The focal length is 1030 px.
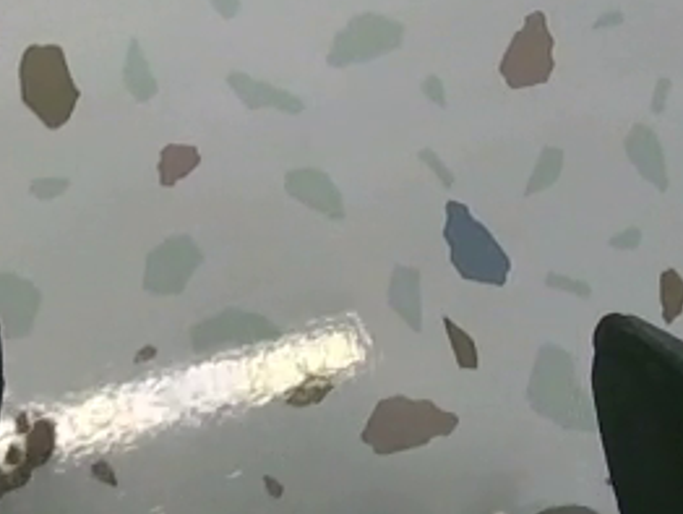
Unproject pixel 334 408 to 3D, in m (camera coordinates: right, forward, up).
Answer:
(-0.002, 0.221, -0.032)

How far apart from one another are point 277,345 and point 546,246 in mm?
68

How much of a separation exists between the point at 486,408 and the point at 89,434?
8.5 cm

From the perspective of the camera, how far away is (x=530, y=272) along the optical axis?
0.238 metres

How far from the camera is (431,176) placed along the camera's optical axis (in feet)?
0.786

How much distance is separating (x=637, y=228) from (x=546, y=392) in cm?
4.7

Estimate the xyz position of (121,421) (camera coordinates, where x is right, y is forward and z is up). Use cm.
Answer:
(-4.5, 21.1, -3.4)

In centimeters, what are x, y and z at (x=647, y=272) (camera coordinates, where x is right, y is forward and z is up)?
(7.2, 24.4, -0.3)

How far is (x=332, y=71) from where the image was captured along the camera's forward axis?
0.241 meters

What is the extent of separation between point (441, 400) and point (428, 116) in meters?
0.067

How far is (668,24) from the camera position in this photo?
265mm

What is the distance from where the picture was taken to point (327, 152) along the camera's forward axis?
0.774 ft

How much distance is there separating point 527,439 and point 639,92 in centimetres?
9.3

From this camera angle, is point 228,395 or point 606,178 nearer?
point 228,395

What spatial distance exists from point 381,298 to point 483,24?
7.6cm

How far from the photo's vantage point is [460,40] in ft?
0.823

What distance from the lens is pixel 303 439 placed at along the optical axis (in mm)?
217

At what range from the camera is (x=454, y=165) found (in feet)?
0.793

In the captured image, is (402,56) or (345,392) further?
(402,56)

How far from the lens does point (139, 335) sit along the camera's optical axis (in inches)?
8.51
